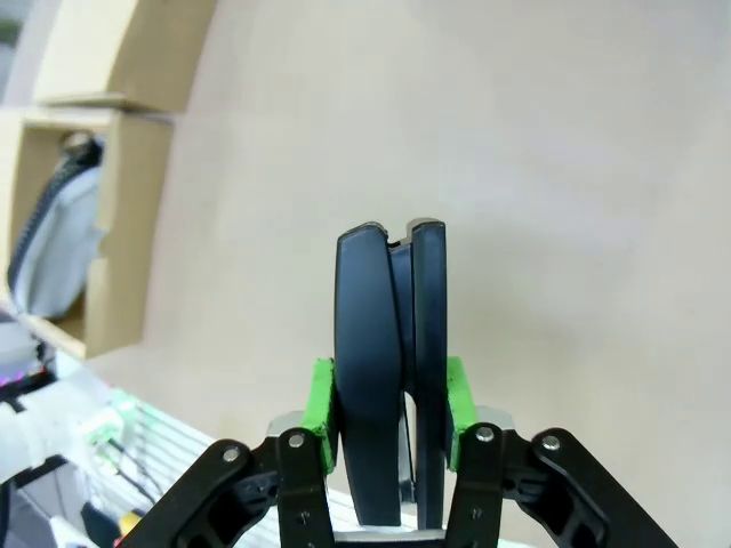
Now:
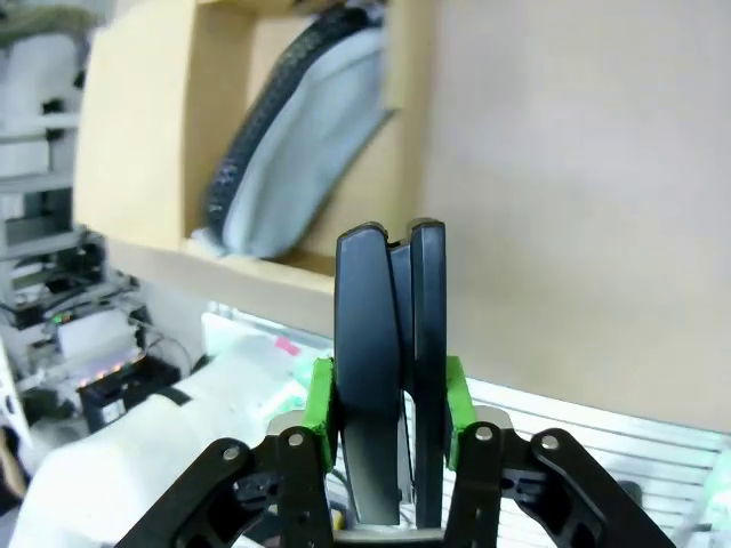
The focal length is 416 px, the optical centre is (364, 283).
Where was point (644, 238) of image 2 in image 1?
[296, 338]
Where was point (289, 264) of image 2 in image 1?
[57, 324]
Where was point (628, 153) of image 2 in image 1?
[284, 266]
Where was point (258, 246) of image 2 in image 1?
[38, 309]
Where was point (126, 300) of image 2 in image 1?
hidden
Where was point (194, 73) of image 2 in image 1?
[20, 175]
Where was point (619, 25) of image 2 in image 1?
[296, 149]
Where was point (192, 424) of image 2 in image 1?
[23, 429]
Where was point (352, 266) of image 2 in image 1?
moved
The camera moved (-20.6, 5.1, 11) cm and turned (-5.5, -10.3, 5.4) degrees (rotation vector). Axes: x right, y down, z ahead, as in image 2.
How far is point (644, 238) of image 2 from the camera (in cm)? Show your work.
Match in image 1: (296, 338)
Lens distortion: too large to triangulate
Depth ~ 26.8 cm
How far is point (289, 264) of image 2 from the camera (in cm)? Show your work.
Match in image 1: (57, 324)
Lens distortion: too large to triangulate
Depth ~ 33.1 cm
